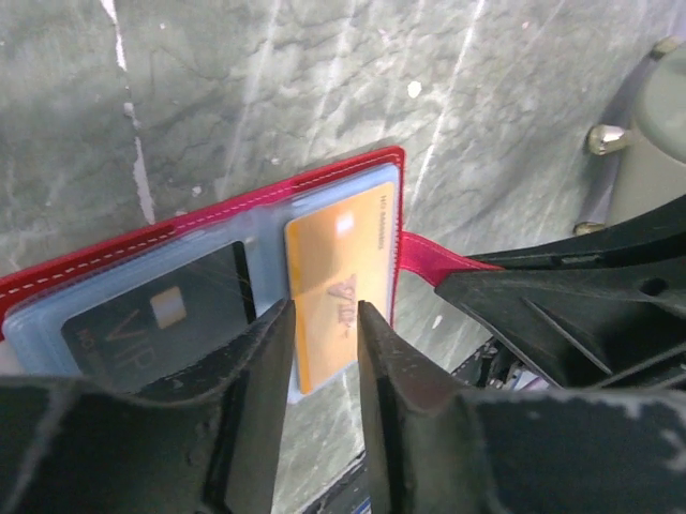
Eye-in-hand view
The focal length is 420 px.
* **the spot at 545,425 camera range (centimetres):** 3.2
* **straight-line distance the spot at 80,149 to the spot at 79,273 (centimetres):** 3.1
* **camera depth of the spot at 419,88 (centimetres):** 17.9
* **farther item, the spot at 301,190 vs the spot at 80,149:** spot at 301,190
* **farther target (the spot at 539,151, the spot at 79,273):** spot at 539,151
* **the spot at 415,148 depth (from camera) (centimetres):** 19.3
